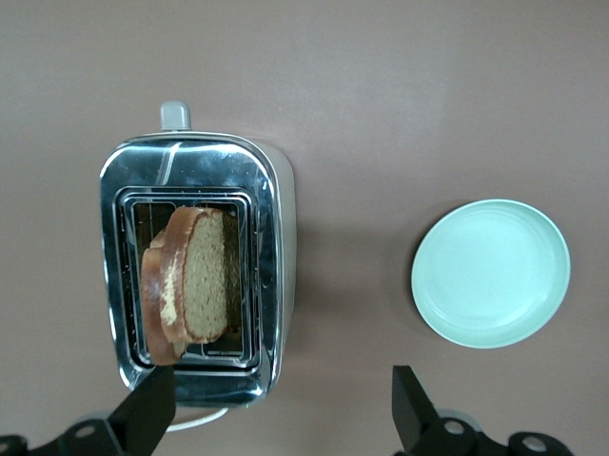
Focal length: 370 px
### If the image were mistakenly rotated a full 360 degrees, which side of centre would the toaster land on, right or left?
left

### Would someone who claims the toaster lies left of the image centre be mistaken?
no

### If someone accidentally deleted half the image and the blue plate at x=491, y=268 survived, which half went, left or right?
left

